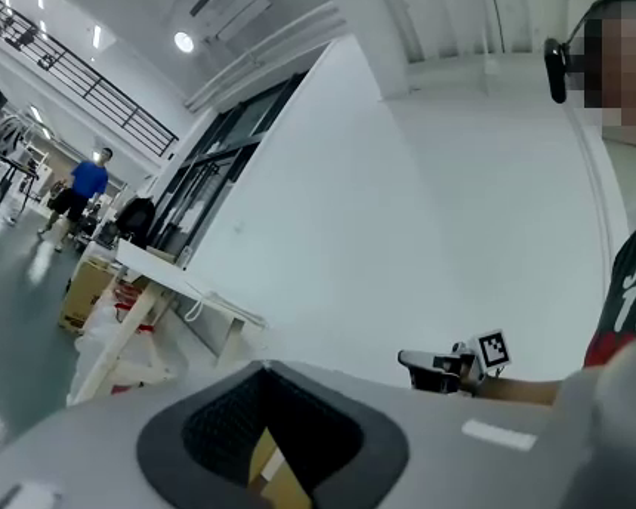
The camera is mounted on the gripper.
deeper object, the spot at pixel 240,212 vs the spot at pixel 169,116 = spot at pixel 169,116
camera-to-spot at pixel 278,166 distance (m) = 1.81
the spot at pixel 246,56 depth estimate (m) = 3.80
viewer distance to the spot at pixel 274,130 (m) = 2.14
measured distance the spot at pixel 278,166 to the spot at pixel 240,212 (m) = 0.51
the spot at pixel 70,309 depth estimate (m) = 0.92
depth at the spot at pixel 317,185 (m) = 1.46
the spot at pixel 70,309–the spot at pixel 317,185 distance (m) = 1.92
